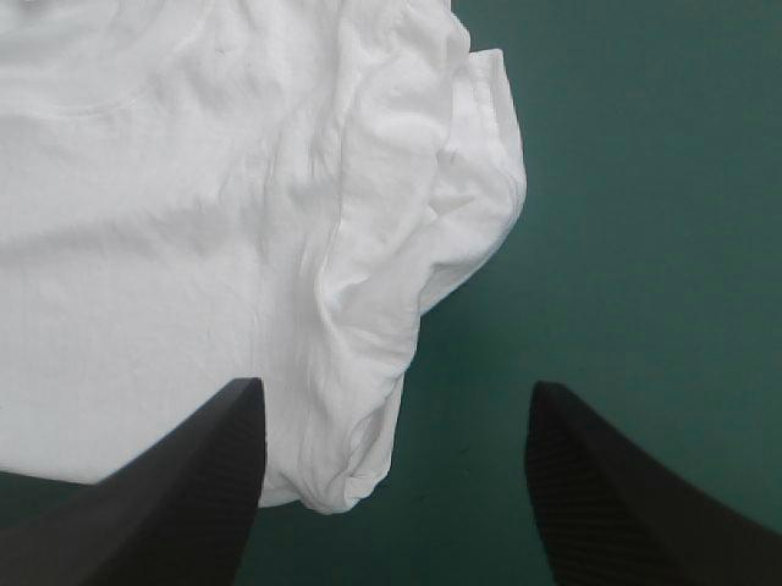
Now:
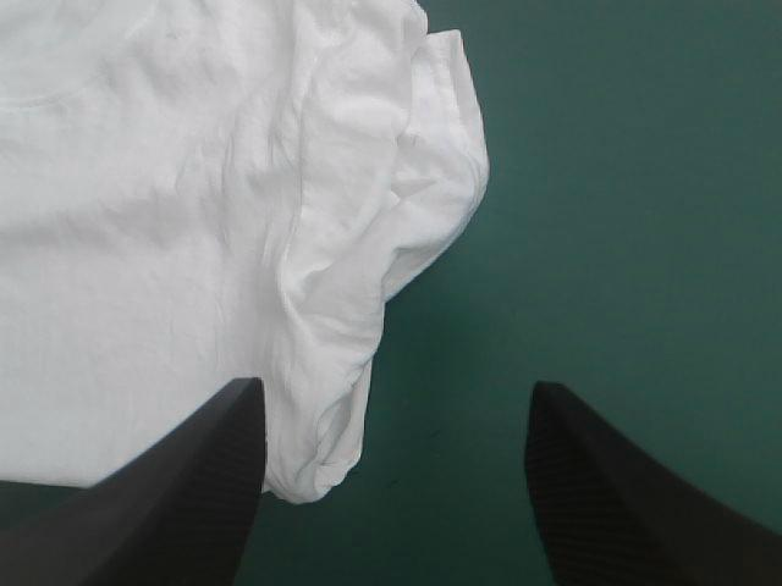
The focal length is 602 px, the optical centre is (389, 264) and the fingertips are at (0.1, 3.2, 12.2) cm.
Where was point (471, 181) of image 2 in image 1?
[509, 199]
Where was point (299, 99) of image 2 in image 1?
[342, 115]
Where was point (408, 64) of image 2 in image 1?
[450, 82]
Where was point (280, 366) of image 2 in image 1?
[314, 376]
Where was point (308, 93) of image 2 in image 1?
[351, 109]
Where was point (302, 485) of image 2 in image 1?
[332, 496]
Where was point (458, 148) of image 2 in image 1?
[497, 166]
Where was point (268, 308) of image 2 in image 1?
[304, 318]
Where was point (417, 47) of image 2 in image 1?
[458, 65]
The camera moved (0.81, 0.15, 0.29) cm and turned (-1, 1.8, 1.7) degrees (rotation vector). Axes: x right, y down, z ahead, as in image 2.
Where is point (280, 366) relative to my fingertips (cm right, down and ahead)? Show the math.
Match in image 1: (314, 376)
Lens distortion: small
With the camera's turn undone = (314, 376) rotated by (1, -1.8, -1.7) degrees = (298, 368)
Parallax in x = 298 - 280 = 18 px
Pixels from centre = 298 - 389 = -91 px
Depth = (focal length * move right - pixels from centre * move ahead) / parallax = (602 * 0.81 - (-91) * 0.29) / 18 = (487.62 - (-26.39)) / 18 = 514.01 / 18 = 28.6 cm
Right of the camera = (x - centre x) * depth / focal length = (280 - 389) * 28.6 / 602 = -5.2 cm
Down from the camera = (y - centre y) * depth / focal length = (366 - 264) * 28.6 / 602 = 4.8 cm
Offset = (right, down, depth) - fingertips = (-5.2, 4.8, 28.6) - (0.1, 3.2, 12.2) = (-5.3, 1.6, 16.4) cm
Between the fingers? no
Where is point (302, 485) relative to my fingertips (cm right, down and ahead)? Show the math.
Match in image 1: (332, 496)
Lens distortion: small
With the camera's turn undone = (332, 496) rotated by (1, -1.8, -1.7) degrees = (320, 487)
Parallax in x = 320 - 302 = 18 px
Pixels from centre = 320 - 389 = -69 px
Depth = (focal length * move right - pixels from centre * move ahead) / parallax = (602 * 0.81 - (-69) * 0.29) / 18 = (487.62 - (-20.01)) / 18 = 507.63 / 18 = 28.2 cm
Right of the camera = (x - centre x) * depth / focal length = (302 - 389) * 28.2 / 602 = -4.1 cm
Down from the camera = (y - centre y) * depth / focal length = (485 - 264) * 28.2 / 602 = 10.4 cm
Offset = (right, down, depth) - fingertips = (-4.1, 10.4, 28.2) - (0.1, 3.2, 12.2) = (-4.2, 7.2, 16.0) cm
Between the fingers? no
